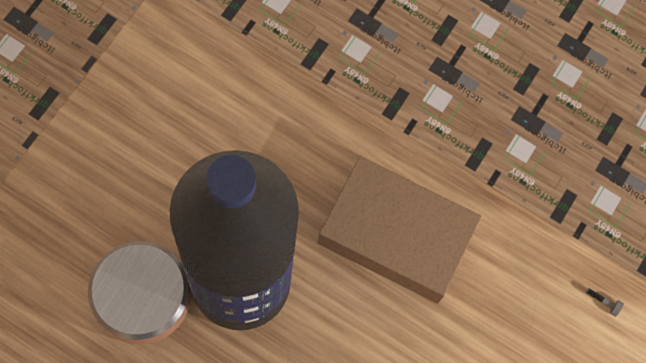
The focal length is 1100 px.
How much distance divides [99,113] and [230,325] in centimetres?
23.6

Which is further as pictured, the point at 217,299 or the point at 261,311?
the point at 261,311

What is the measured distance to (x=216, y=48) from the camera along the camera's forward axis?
103.2 cm

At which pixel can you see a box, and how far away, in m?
(398,229), 0.952 m

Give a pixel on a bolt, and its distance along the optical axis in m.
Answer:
[607,302], 0.971 m

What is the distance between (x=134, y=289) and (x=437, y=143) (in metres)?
1.035

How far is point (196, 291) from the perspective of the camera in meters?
0.861

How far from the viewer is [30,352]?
94.2cm

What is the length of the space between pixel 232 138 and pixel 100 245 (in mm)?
153

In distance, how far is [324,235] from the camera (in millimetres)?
947

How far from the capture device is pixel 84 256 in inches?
38.12

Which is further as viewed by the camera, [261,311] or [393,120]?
[393,120]

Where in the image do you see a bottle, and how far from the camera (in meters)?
(236, 236), 0.708 meters

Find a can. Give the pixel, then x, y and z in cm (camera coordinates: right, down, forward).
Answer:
(139, 292), at (-15.5, 9.4, 92.6)

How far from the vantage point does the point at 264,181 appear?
0.713 meters

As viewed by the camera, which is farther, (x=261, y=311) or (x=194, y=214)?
(x=261, y=311)

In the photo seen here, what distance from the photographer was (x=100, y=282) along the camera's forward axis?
0.927 m

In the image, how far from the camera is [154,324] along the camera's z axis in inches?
36.18

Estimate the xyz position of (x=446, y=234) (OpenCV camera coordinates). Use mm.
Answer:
(107, 46, 953)

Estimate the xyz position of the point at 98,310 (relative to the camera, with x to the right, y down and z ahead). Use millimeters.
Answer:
(-188, 108, 920)

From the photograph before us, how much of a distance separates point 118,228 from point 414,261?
10.38 inches
